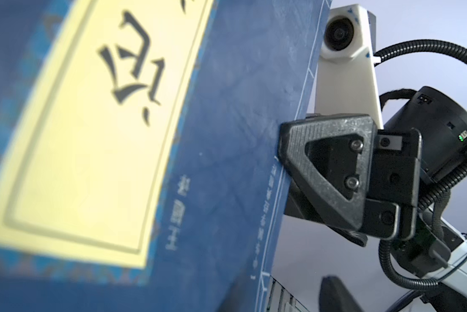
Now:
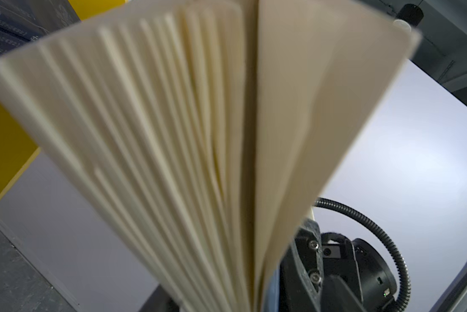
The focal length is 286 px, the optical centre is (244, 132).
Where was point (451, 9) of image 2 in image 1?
out of view
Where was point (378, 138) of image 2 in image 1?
out of view
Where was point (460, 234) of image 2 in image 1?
out of view
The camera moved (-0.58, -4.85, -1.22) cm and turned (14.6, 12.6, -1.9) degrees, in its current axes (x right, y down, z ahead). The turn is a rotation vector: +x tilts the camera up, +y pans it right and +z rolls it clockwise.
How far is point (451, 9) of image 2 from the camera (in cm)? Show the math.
Same point in image 1: out of view, so can't triangulate
Depth ≈ 178.7 cm
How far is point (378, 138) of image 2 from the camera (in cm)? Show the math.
Same point in image 1: out of view, so can't triangulate
Depth ≈ 69.2 cm
